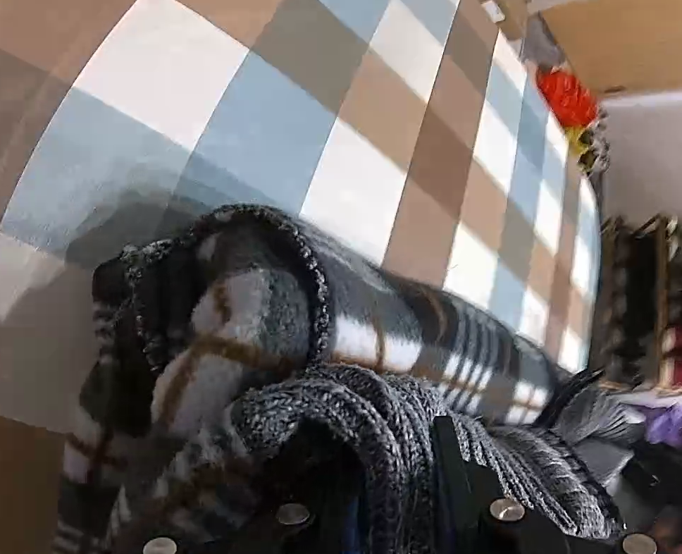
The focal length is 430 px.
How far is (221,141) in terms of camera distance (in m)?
0.182

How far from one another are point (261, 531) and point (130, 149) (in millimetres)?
148

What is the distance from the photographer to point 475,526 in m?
0.070

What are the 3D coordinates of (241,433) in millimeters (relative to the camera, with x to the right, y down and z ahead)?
(-22, 33, 88)

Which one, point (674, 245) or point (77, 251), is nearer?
point (77, 251)

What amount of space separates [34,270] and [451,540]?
0.157 metres

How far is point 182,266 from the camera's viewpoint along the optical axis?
0.430ft

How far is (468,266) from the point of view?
1.021 feet

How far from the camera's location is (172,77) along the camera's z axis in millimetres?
164

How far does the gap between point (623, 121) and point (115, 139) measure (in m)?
2.321

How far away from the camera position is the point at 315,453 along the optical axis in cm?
9.1

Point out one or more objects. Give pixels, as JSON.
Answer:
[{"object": "plaid garment", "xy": [368, 328]}]

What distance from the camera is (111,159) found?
15.1cm

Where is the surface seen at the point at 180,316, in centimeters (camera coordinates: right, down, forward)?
(-5.0, 1.1, 12.9)

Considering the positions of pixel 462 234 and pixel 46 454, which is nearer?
pixel 46 454

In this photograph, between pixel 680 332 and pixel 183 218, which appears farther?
pixel 680 332

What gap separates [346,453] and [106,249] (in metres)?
0.118

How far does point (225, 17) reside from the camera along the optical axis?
176 millimetres
